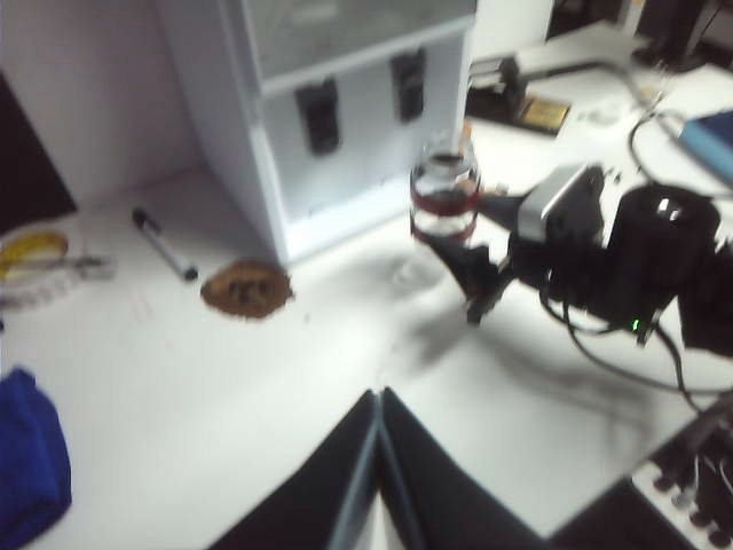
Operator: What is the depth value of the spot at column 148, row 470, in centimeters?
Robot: 45.8 centimeters.
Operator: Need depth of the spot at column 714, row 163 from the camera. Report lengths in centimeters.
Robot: 68.5 centimeters.
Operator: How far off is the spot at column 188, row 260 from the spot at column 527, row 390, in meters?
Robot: 0.413 meters.
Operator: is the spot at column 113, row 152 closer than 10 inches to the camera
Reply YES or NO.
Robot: NO.
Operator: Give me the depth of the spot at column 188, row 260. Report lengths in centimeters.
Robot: 62.6 centimeters.
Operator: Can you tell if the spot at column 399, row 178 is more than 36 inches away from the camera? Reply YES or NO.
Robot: NO.
